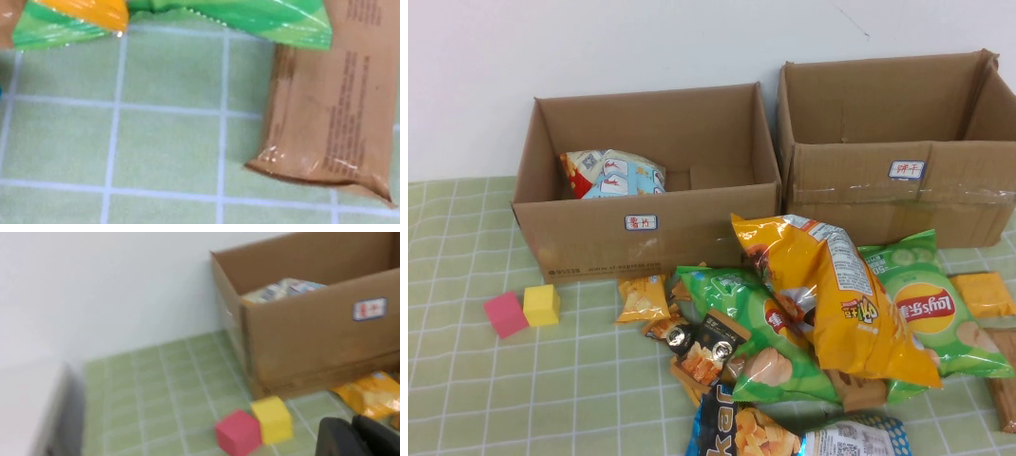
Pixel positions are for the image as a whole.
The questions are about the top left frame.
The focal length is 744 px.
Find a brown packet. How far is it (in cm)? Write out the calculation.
Position in the image: (335, 73)
Opposite edges: (276, 50), (399, 80)
Size in pixels = sqrt((399 - 276)^2 + (80 - 50)^2) = 127 px
Actual size: about 5.5 cm
Depth = focal length * actual size / size in pixels = 744 * 5.5 / 127 = 32.2 cm
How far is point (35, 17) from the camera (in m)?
0.328
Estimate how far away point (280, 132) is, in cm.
31.6
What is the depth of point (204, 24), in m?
0.356
